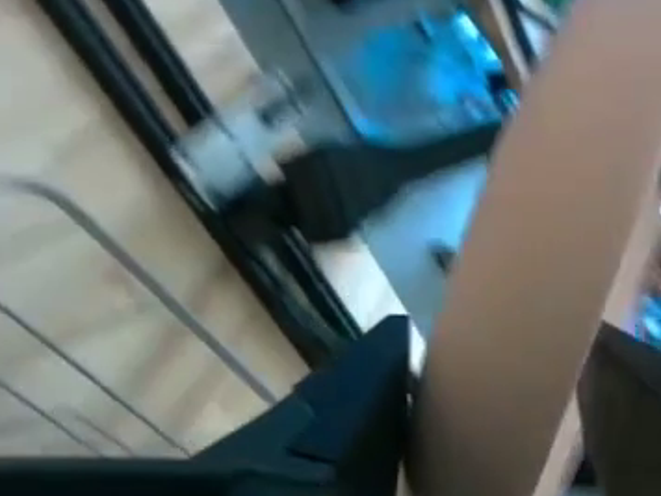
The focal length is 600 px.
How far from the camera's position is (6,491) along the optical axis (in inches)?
1.52

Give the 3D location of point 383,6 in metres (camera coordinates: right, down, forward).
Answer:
(0.195, -0.873, 2.150)

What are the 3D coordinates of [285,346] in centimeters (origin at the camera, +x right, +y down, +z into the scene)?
(-4.1, 9.5, 60.3)

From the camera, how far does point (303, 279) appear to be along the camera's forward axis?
2.003ft

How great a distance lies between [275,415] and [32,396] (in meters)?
0.397

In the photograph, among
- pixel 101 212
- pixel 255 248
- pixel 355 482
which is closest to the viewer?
pixel 355 482

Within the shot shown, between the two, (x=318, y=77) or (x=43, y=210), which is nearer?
(x=43, y=210)

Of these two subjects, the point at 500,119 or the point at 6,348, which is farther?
the point at 500,119

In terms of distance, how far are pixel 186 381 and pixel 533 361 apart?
465 mm

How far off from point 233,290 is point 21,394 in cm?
19.3

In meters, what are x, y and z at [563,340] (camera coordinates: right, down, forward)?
(0.029, 0.012, 0.072)

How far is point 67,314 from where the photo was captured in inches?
17.49

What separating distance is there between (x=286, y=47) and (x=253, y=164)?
63.42 inches

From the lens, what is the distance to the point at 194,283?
0.531 meters

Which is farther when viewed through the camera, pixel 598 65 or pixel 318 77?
pixel 318 77

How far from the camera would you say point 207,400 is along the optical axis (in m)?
0.519

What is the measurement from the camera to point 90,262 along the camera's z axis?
18.24 inches

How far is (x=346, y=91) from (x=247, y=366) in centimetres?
184.4

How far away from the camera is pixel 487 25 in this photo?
178.8cm

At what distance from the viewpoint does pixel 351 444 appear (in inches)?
2.50

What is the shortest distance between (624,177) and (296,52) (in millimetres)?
2139

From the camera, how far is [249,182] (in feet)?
1.838

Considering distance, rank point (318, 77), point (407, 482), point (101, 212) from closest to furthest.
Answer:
point (407, 482) < point (101, 212) < point (318, 77)
